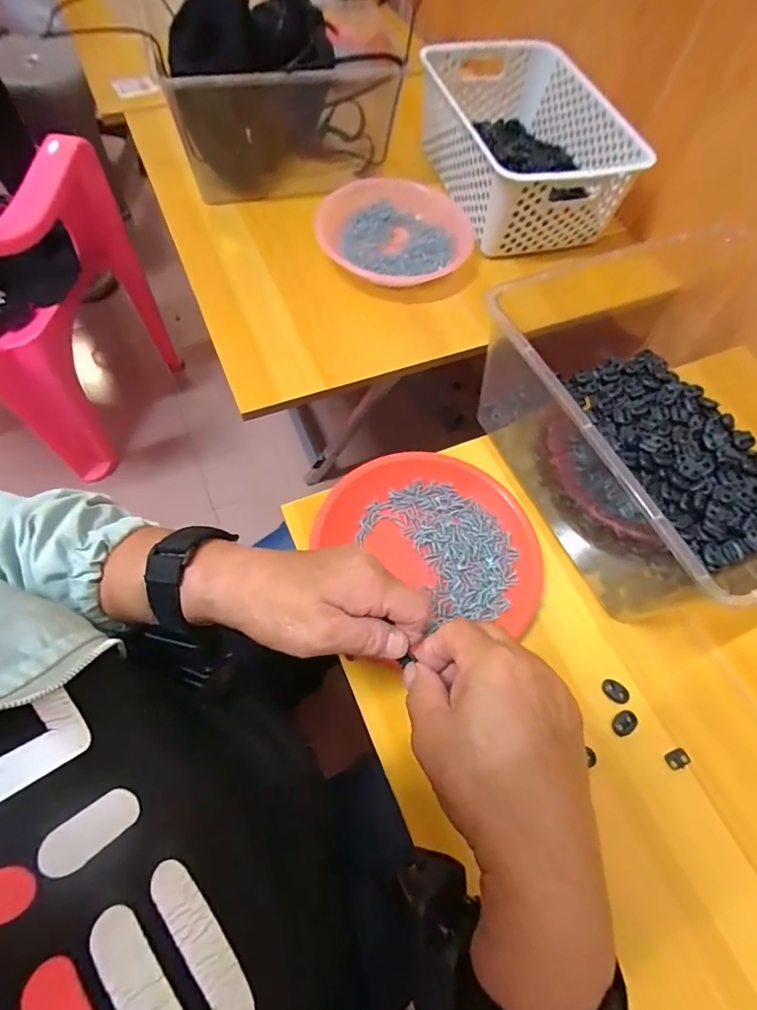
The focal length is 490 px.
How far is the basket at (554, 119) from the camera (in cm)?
66.5
